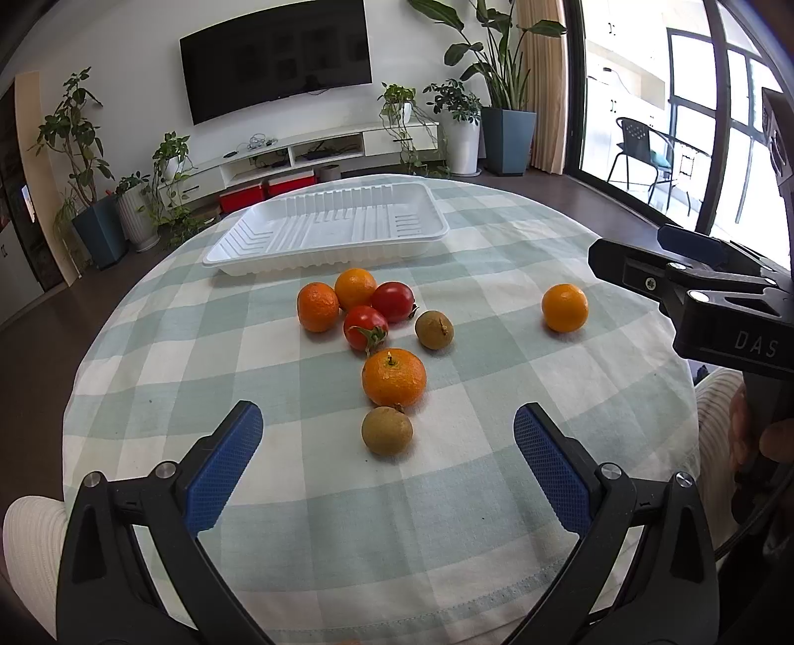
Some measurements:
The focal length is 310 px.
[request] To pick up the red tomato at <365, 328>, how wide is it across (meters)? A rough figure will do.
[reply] 0.03 meters
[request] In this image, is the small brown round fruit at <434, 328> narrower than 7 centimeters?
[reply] Yes
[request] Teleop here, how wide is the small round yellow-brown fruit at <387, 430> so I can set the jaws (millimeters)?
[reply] 26 millimeters
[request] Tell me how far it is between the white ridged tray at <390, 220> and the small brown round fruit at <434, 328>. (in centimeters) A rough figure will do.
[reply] 23 centimeters
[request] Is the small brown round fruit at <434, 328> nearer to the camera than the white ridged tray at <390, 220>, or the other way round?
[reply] The small brown round fruit
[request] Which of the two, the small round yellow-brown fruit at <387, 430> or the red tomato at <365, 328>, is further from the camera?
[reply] The red tomato
